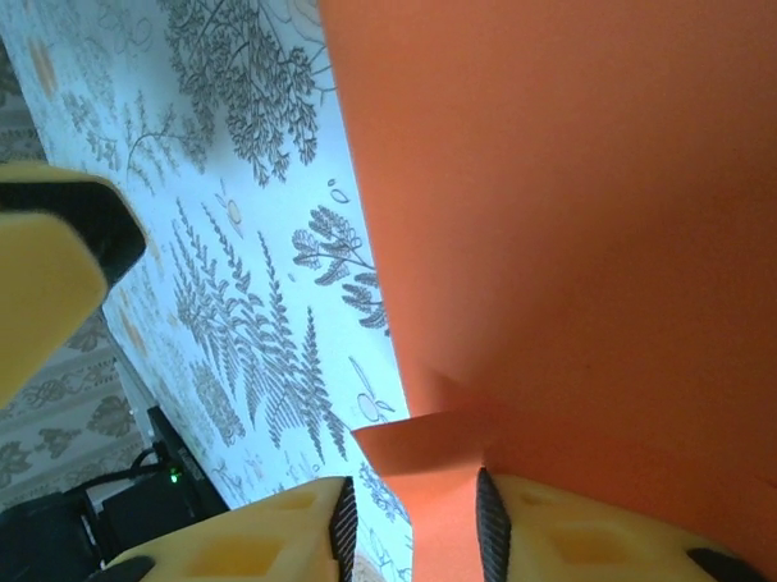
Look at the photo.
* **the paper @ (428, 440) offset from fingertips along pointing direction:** 0.5 cm
